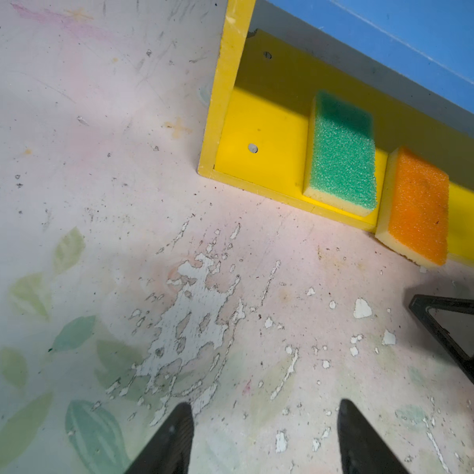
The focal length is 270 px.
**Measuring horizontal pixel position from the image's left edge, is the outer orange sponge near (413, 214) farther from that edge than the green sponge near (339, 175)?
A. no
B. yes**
B. yes

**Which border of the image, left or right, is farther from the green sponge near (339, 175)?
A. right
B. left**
B. left

